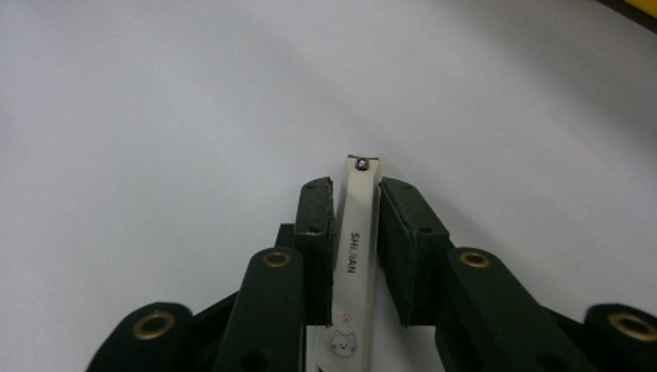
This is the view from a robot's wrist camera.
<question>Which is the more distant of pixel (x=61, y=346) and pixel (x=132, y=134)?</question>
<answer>pixel (x=132, y=134)</answer>
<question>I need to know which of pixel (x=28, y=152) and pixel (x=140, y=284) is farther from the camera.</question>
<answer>pixel (x=28, y=152)</answer>
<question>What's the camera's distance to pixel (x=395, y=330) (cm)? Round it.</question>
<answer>10</answer>
